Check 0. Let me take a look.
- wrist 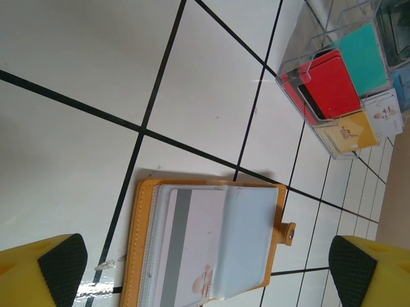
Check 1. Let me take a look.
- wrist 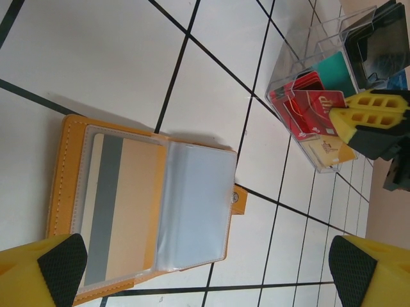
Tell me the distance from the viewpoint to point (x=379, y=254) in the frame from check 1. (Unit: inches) That's 2.9 inches.
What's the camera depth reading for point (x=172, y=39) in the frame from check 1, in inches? It's roughly 7.7 inches from the lens.
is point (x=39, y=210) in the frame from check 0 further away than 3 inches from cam Yes.
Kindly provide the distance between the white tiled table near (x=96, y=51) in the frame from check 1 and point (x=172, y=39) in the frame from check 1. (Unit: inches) Best guess: 2.5 inches.
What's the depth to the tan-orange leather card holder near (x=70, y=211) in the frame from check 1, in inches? The camera is 5.3 inches from the tan-orange leather card holder near (x=70, y=211) in the frame from check 1.
